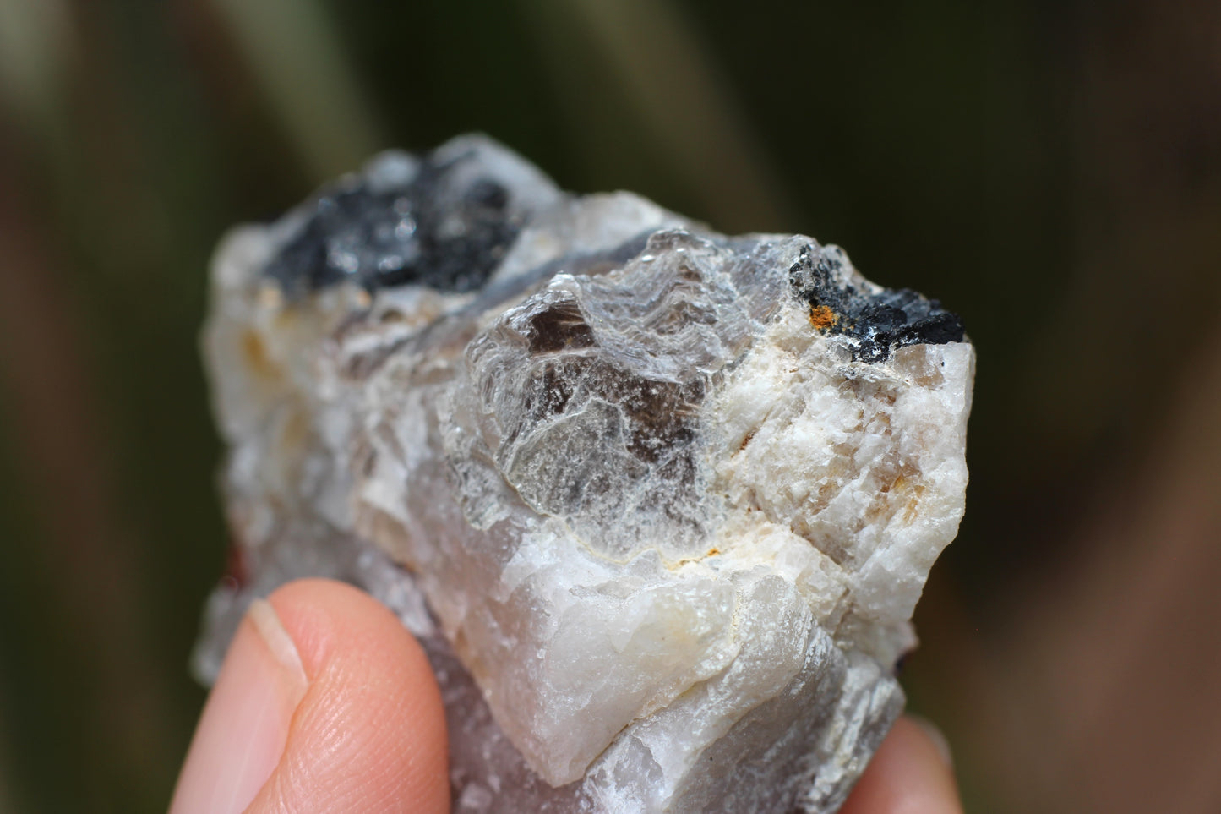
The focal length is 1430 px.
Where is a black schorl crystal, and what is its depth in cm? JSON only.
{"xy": [400, 235], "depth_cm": 10.8}
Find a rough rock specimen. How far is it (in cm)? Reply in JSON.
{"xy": [596, 473], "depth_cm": 8.2}
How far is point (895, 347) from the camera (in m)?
0.080
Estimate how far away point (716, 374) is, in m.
0.082
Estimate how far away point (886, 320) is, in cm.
8.2
